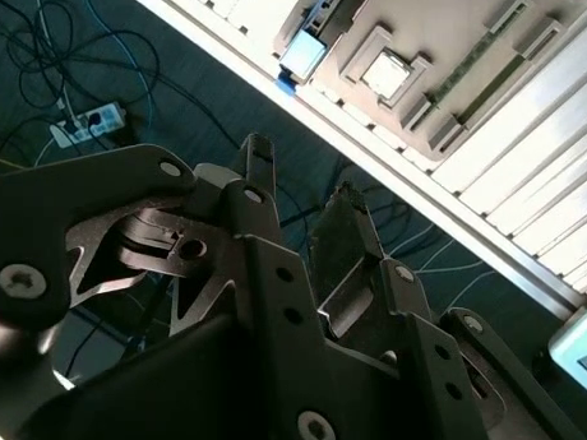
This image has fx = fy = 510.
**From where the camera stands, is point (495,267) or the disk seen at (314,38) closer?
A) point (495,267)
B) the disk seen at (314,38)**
B

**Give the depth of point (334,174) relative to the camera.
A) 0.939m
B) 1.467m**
B

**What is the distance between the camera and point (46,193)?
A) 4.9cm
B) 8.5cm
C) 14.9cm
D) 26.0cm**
B

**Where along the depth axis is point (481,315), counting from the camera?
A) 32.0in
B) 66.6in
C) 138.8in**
B

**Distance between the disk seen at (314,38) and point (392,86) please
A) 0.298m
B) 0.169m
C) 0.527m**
B

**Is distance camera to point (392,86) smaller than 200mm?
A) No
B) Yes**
A

